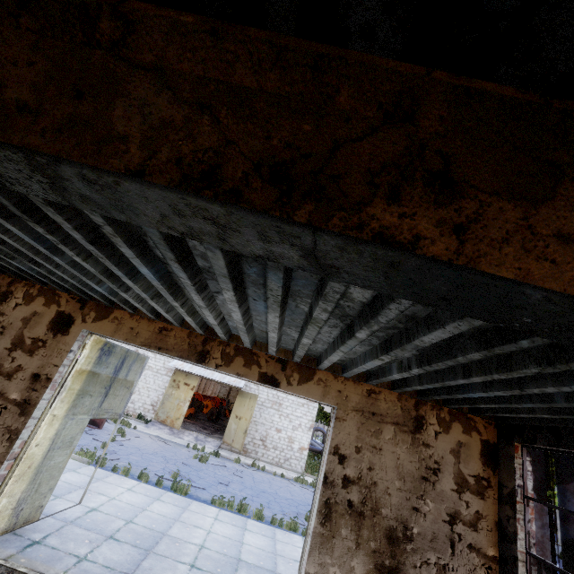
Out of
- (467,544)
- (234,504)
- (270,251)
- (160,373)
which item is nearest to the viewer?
(270,251)

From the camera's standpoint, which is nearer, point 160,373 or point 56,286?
point 56,286

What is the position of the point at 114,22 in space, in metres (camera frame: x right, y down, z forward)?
(-0.45, -0.70, 0.76)

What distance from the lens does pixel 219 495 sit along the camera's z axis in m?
11.4

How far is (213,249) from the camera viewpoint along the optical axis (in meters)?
2.33

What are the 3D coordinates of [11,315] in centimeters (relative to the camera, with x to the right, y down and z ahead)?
(-588, 60, 612)

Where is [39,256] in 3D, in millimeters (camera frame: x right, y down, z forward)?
(-3635, -440, 4207)

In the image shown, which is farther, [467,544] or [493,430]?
[493,430]

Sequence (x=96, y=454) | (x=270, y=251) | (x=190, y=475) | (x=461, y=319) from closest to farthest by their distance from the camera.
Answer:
(x=270, y=251) → (x=461, y=319) → (x=96, y=454) → (x=190, y=475)

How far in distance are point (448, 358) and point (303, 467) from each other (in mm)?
22347

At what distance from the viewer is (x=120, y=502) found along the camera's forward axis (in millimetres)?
8344

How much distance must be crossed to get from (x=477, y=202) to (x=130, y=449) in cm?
1741

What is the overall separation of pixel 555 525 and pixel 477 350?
52.3 m

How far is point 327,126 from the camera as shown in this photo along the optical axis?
29.4 inches

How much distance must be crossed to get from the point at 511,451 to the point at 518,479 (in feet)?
1.41

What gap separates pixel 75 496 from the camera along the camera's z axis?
26.0ft

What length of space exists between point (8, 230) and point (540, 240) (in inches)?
204

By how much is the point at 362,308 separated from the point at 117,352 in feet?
22.6

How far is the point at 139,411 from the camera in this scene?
22391 millimetres

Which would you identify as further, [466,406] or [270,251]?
[466,406]

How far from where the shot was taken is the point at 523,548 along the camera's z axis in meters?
4.67

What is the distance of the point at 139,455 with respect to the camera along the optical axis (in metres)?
13.5

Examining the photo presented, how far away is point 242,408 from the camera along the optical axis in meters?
21.9
